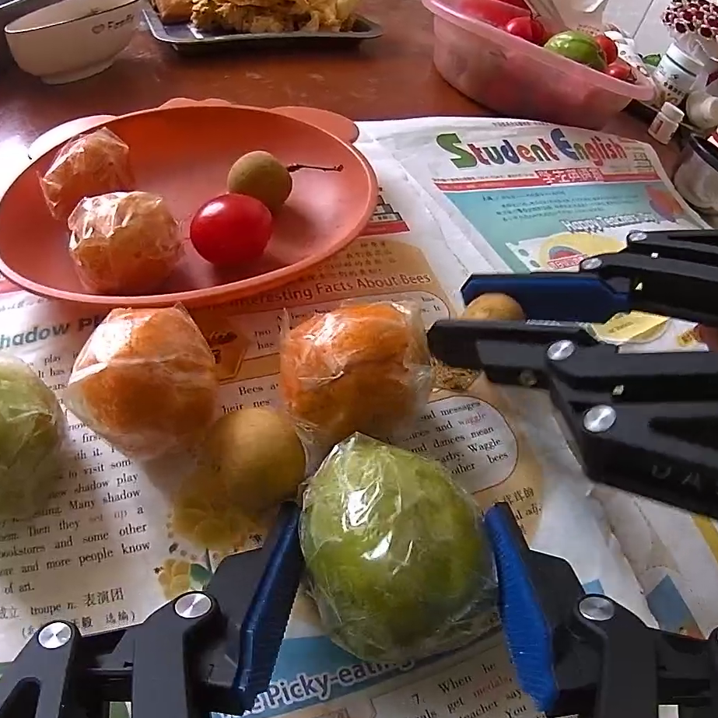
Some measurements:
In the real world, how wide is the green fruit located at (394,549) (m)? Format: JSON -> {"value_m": 0.039}
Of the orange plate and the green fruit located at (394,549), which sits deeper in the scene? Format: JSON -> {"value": "orange plate"}
